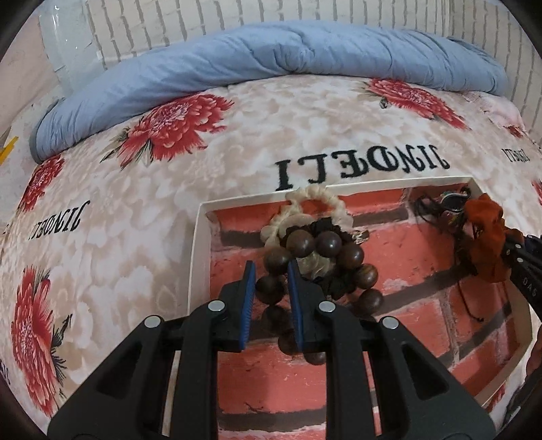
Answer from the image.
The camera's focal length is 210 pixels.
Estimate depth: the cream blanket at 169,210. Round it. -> The estimated depth of the cream blanket at 169,210 from the camera is 8 inches.
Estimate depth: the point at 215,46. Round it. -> The estimated depth of the point at 215,46 from the camera is 15 inches.
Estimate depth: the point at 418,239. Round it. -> The estimated depth of the point at 418,239 from the camera is 7 inches.
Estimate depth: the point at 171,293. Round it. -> The estimated depth of the point at 171,293 from the camera is 6 inches.
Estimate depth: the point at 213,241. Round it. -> The estimated depth of the point at 213,241 from the camera is 7 inches.
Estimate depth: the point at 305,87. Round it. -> The estimated depth of the point at 305,87 from the camera is 15 inches.
